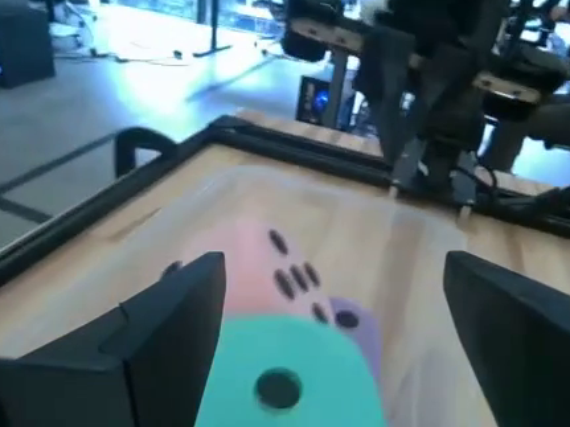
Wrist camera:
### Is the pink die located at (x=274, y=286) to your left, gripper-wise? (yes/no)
Yes

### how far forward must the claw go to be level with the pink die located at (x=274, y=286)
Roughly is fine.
0.08 metres

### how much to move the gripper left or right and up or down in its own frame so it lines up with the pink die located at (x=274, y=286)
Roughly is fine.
Left 0.02 metres, down 0.06 metres

